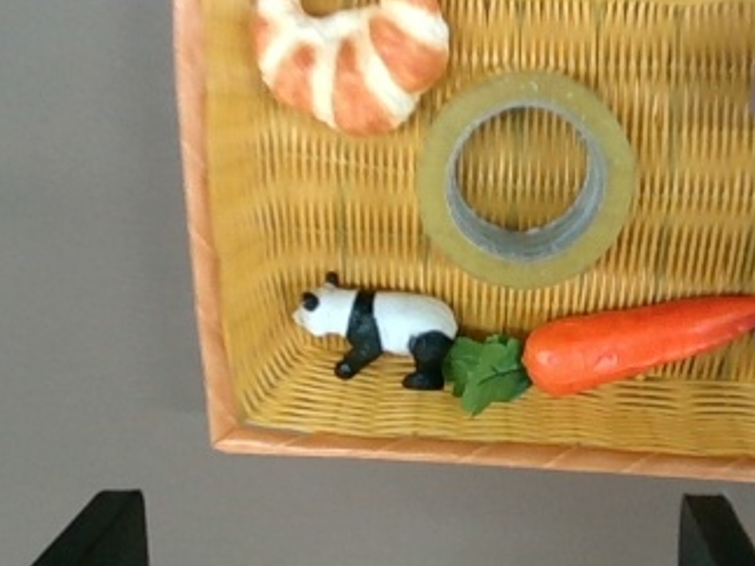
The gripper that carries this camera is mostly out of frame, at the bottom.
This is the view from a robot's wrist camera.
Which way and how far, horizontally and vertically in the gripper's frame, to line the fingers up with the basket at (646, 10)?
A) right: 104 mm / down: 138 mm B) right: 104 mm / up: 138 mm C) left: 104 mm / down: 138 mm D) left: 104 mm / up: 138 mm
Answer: B
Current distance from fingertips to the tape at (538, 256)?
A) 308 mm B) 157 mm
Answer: A
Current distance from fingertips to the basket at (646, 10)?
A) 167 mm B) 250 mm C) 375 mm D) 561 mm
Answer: C
